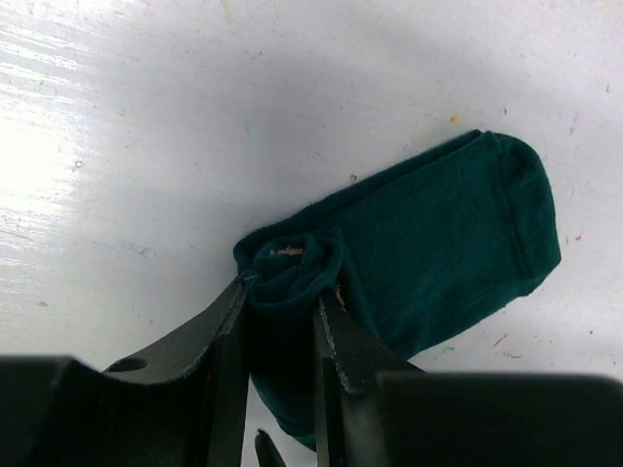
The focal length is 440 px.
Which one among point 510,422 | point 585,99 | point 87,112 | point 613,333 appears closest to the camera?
point 510,422

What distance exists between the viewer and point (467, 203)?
170mm

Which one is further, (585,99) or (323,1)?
(585,99)

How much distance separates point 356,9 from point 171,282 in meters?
0.107

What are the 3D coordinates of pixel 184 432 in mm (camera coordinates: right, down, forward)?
(-18, 28, 61)

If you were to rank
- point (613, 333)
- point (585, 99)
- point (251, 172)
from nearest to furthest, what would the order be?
1. point (251, 172)
2. point (585, 99)
3. point (613, 333)

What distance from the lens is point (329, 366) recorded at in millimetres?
79

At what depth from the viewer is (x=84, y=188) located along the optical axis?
12.8cm

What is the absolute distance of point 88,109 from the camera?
12.0 centimetres

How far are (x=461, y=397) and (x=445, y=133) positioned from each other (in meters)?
0.141

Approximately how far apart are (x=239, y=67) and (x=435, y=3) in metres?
0.067

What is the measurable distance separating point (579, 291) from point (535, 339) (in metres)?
0.033

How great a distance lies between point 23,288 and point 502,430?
146 mm

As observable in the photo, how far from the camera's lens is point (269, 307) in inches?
5.09

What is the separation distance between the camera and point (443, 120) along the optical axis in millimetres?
158

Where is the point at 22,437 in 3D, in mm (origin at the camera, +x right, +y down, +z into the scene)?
(-21, 15, 31)

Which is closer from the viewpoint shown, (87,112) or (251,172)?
(87,112)

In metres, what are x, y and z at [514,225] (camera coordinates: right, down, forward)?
(0.084, -0.003, 0.179)

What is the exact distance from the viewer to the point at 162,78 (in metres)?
0.124

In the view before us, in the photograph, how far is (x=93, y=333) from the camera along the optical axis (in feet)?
0.483

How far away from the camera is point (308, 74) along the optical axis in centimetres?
13.7

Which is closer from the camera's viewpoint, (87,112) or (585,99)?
(87,112)

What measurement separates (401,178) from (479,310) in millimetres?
75
